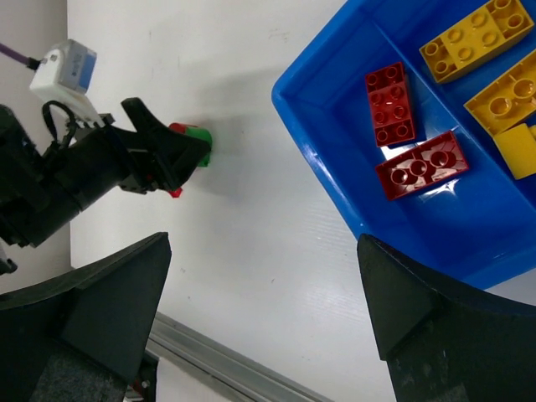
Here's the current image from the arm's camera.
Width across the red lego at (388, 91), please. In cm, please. 3.1 cm or so.
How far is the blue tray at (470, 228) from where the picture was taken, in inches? 10.0 in or so.
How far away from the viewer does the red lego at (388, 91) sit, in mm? Maybe 266 mm.
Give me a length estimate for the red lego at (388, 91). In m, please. It comes to about 0.062 m.
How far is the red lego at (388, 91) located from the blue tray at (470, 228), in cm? Looks like 12.6 cm.
